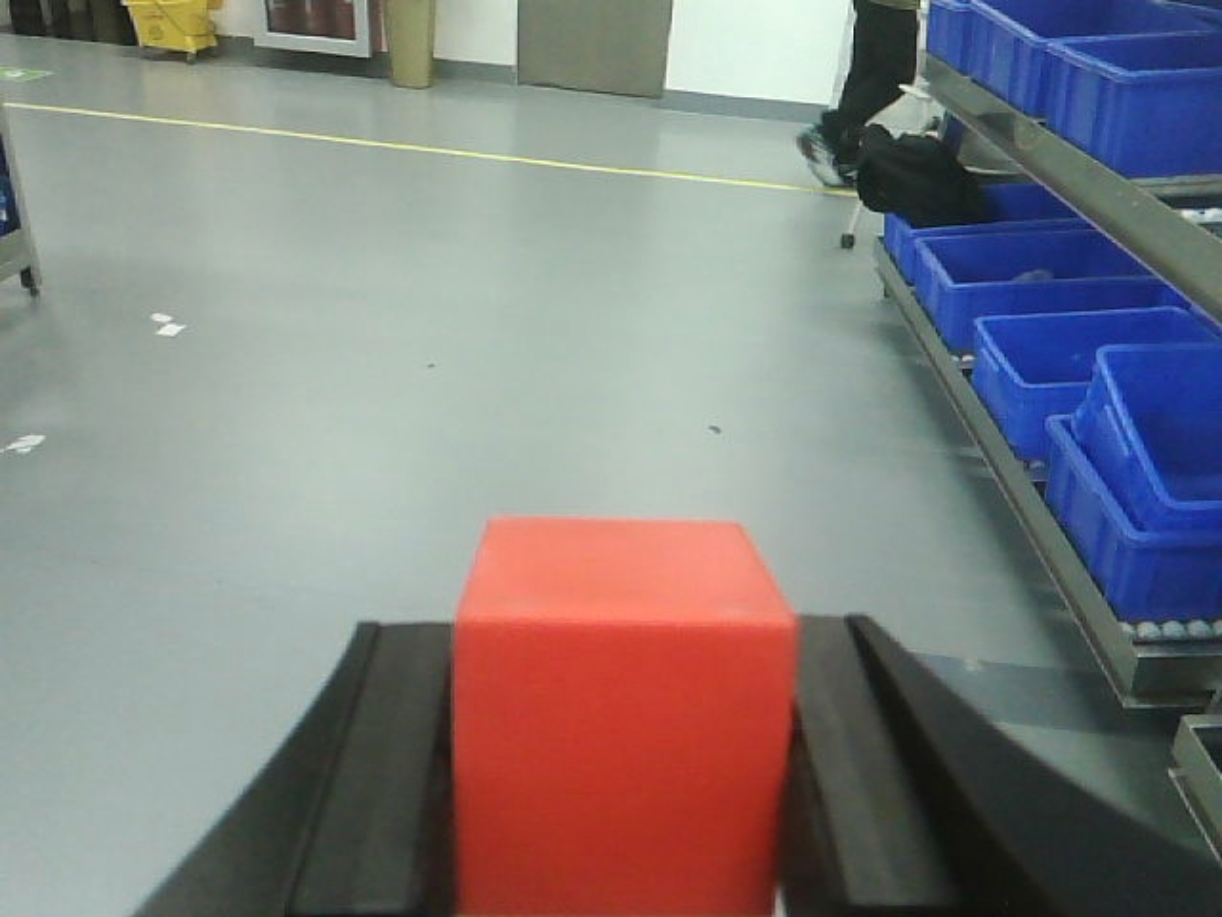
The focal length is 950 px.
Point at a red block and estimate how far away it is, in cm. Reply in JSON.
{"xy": [625, 650], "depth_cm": 8.9}
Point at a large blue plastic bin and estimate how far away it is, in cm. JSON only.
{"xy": [1024, 383], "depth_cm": 176.3}
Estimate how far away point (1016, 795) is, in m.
0.078
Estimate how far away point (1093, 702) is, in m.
1.471
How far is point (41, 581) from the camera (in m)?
1.577
